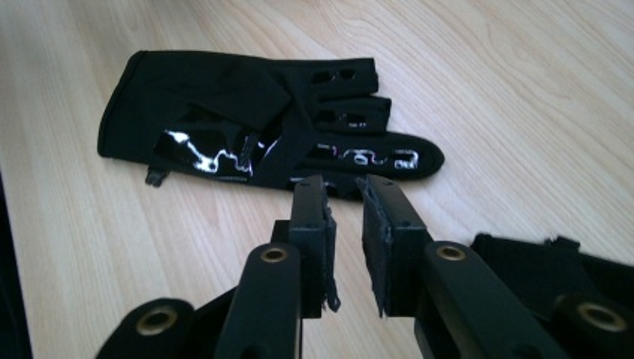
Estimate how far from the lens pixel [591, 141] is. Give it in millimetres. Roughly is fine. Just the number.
196
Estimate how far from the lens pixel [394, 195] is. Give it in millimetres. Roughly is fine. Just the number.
90
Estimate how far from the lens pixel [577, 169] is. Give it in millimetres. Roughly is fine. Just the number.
190
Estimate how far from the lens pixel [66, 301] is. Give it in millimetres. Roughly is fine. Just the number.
191
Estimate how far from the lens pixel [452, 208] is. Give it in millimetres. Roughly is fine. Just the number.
189
